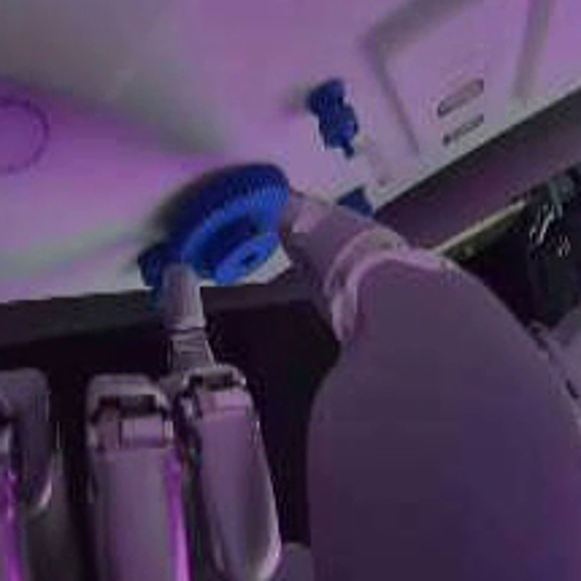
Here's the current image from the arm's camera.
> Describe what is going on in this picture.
A robotic hand reaches in from the bottom of the view, with its thumb and a finger at a round, ridged blue part. Other small blue pieces are near a pale surface, and everything is tinted by purple light. Dark areas can be seen beyond the edge of the surface.
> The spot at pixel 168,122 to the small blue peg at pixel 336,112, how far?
0.057 m.
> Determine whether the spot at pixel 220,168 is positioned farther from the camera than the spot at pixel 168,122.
Yes.
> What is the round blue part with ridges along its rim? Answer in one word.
Gear
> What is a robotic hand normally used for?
It is used to grasp and handle objects.
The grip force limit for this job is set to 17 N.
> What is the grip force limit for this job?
It is 17 N.
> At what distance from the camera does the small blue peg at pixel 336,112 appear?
0.125 m.
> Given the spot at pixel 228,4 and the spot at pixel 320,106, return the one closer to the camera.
The spot at pixel 228,4.
